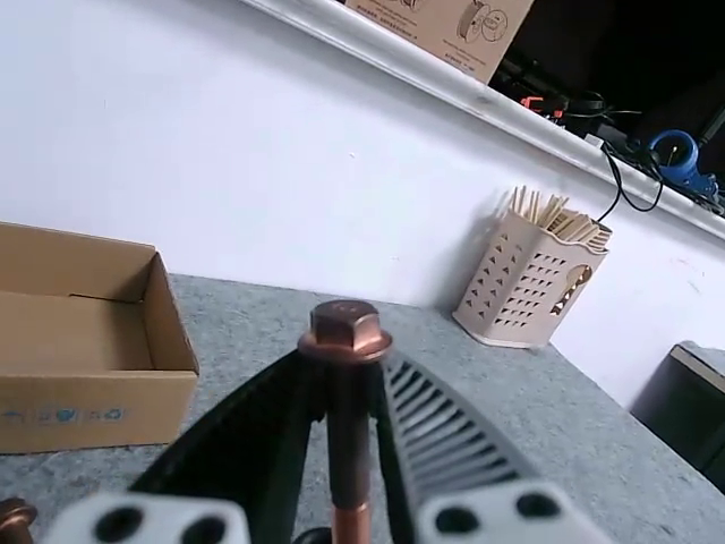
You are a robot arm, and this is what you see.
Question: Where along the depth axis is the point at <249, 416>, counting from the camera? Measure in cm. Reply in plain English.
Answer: Looking through the camera, the point at <249, 416> is about 10 cm away.

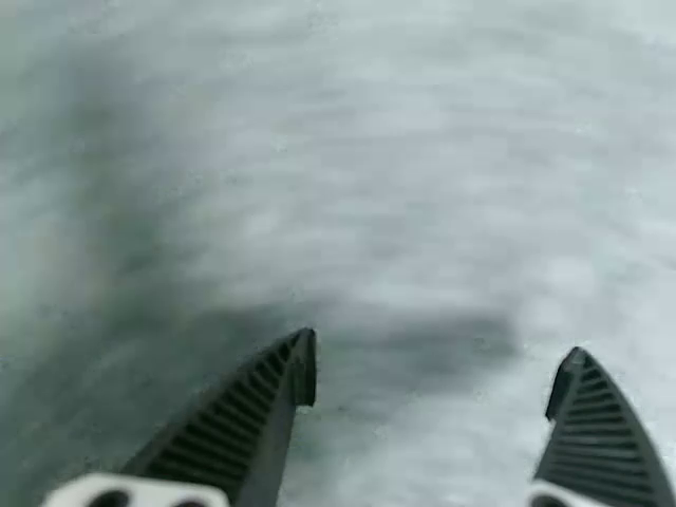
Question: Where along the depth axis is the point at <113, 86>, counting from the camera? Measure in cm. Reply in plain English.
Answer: Looking through the camera, the point at <113, 86> is about 15 cm away.

